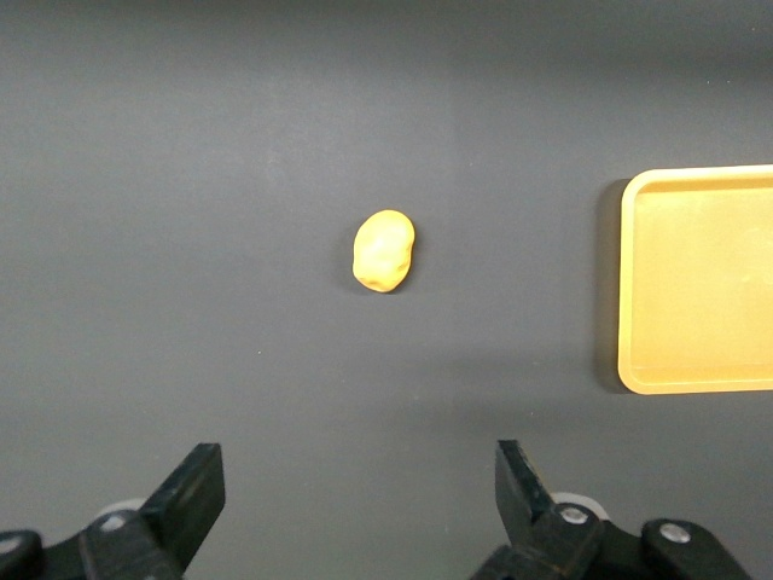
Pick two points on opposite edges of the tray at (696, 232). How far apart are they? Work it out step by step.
Real span ≈ 26.2 cm
Opposite edges: (695, 168), (695, 392)
Span in pixels = 392 − 168 = 224 px
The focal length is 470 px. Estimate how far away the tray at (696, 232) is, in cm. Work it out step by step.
Distance from the camera = focal length × real span ÷ span in pixels = 470 × 26.2 ÷ 224 = 55.0 cm
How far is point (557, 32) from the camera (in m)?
0.532
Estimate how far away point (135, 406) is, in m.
0.592
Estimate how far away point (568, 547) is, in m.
0.094
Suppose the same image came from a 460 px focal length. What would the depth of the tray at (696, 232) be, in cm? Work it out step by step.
Distance from the camera = focal length × real span ÷ span in pixels = 460 × 26.2 ÷ 224 = 53.8 cm
